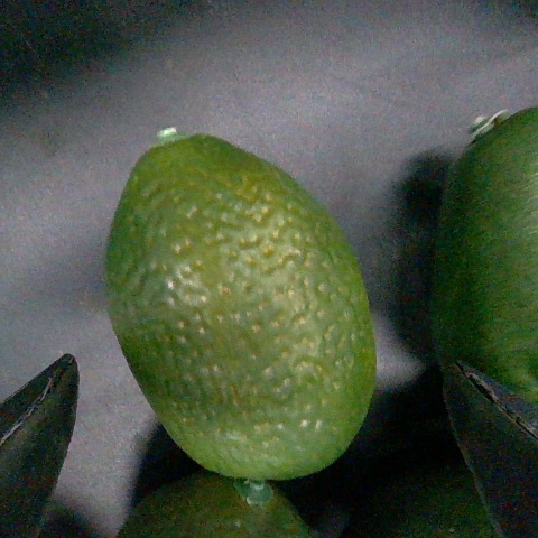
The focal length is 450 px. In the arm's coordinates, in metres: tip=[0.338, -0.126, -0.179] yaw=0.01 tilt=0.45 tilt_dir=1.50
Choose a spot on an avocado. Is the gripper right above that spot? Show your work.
Avocado: pixel (242, 304)
Where the gripper would land: (259, 374)
Gap right in the image: about -0.006 m
Gap up in the image: about 0.018 m
Image right, in the arm's axes = (cos(yaw), sin(yaw)) = (cos(0.01), sin(0.01)) = (1.000, 0.010)
Image up, in the arm's axes = (-sin(yaw), cos(yaw)) = (-0.010, 1.000)
Move = gap right * image right + gap up * image up = -0.006 * (1.000, 0.010) + 0.018 * (-0.010, 1.000) = (-0.006, 0.018) m
New position = tip + move = (0.338, -0.126) + (-0.006, 0.018) = (0.332, -0.108) m
Distance to move = sqrt((-0.006)^2 + 0.018^2) = 0.019 m
Lined up (within 0.02 m)? 0.019 < 0.02, so yes
